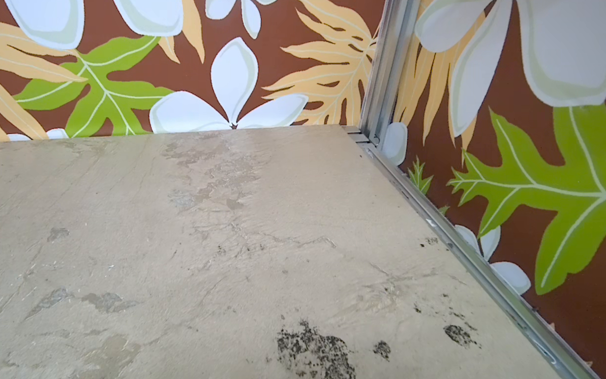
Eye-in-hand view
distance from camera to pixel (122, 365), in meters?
0.189 meters

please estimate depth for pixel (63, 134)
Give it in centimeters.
43.0 centimeters

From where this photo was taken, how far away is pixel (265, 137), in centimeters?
45.7 centimeters

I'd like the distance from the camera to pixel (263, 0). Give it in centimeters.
43.2 centimeters

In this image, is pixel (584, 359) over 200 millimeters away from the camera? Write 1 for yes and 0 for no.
1

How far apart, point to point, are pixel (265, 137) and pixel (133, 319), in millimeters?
293 millimeters

